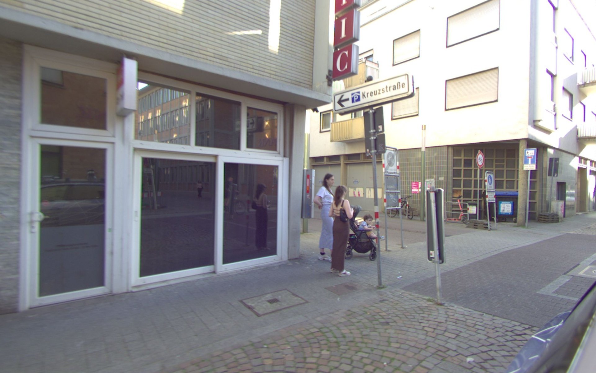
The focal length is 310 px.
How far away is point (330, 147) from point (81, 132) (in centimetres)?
1928

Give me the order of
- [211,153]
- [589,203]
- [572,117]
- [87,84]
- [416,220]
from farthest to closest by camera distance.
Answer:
[589,203]
[572,117]
[416,220]
[211,153]
[87,84]

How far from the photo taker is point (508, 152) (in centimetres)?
1529

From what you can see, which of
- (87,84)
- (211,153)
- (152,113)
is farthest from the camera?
(211,153)

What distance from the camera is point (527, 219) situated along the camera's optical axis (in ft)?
49.1

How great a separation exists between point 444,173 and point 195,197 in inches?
559

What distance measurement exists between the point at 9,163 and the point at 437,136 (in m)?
16.6

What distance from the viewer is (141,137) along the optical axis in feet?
14.8

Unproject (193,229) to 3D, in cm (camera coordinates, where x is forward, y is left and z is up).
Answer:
(507, 165, -74)

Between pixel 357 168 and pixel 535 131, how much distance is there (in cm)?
997

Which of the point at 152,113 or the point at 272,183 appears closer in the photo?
the point at 152,113

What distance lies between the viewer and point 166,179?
15.7 ft

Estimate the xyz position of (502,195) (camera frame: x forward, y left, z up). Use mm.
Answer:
(14261, -9651, -533)

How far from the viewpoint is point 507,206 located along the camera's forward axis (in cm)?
1425

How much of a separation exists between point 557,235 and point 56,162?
13956mm

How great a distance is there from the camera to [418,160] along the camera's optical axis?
55.6 ft

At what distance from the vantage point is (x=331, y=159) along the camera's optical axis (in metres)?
22.9

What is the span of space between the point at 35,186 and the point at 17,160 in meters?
0.34

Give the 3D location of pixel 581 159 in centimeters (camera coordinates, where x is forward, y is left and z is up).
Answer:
(1877, -1750, 137)

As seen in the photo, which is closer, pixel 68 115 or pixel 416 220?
pixel 68 115

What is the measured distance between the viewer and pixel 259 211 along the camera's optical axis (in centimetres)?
728

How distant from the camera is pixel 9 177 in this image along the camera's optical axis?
3.53 metres

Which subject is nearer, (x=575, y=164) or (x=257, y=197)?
(x=257, y=197)
